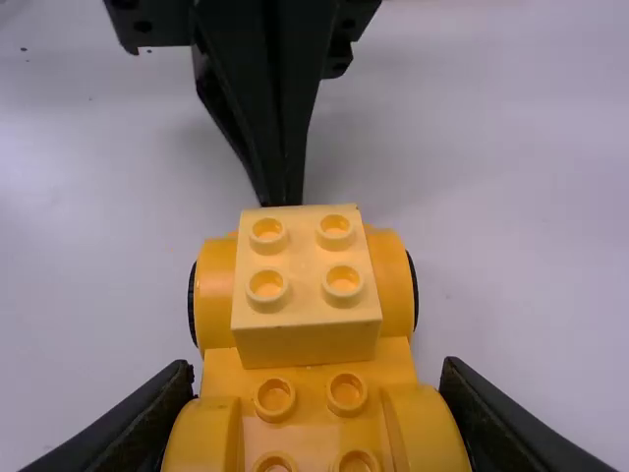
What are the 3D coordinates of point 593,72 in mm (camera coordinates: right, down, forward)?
(169, -103, 232)

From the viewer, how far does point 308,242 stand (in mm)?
93

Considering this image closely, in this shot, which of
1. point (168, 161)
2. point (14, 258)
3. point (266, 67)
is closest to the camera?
point (266, 67)

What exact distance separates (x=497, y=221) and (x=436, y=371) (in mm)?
70

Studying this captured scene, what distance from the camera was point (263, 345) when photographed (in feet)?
0.27

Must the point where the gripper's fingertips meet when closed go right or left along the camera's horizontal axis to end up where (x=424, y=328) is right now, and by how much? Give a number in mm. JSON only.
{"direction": "right", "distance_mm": 33}

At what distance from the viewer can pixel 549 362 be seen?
110 millimetres

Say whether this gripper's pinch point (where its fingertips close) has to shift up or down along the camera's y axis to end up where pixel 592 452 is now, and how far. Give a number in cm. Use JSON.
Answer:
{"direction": "down", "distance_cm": 1.7}

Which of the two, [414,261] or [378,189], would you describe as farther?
[378,189]

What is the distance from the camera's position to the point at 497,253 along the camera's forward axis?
0.14 meters

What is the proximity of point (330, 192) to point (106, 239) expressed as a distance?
0.09m

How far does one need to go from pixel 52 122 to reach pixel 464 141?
0.747 feet

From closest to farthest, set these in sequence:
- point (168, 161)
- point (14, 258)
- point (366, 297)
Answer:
point (366, 297) → point (14, 258) → point (168, 161)

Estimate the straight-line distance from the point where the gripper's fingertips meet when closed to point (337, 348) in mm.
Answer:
15

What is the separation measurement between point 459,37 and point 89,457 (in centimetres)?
31.7

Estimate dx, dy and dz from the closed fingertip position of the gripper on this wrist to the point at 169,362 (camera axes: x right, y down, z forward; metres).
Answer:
(-0.045, 0.002, 0.021)

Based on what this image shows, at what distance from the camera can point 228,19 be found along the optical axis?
0.360 ft

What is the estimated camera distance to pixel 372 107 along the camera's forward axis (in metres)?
0.21

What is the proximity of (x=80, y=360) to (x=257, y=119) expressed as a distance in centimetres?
9.3

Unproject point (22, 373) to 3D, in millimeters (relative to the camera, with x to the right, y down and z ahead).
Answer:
(-89, 40, 116)

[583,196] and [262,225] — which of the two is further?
[583,196]

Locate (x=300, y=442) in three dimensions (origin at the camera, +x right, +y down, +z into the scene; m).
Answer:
(-0.003, 0.042, 0.079)

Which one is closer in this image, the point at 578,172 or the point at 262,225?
the point at 262,225

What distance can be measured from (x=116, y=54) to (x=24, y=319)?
23.6 centimetres

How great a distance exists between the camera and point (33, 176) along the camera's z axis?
18.5 centimetres

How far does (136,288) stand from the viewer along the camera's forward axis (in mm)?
136

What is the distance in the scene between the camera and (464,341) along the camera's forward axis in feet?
0.38
